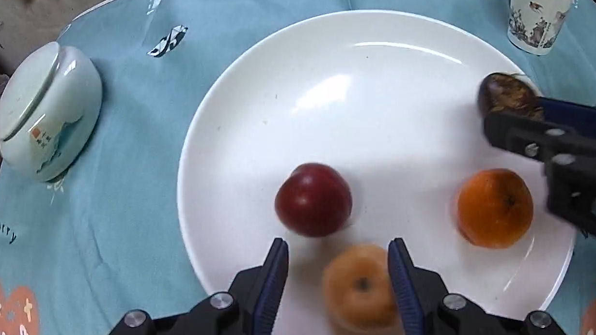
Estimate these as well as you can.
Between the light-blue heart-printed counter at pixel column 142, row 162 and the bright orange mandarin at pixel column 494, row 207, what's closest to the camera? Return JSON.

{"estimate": "bright orange mandarin"}

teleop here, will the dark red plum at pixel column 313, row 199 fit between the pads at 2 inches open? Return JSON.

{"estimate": true}

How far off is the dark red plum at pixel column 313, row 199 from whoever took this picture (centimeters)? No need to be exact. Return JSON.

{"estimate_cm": 14}

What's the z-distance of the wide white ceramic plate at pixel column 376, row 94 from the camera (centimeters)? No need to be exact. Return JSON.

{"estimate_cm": 21}

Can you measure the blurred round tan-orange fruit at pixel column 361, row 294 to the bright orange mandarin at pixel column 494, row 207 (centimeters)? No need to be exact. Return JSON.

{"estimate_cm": 8}

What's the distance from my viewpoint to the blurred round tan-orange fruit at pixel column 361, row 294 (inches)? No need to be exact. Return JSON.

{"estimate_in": 5}

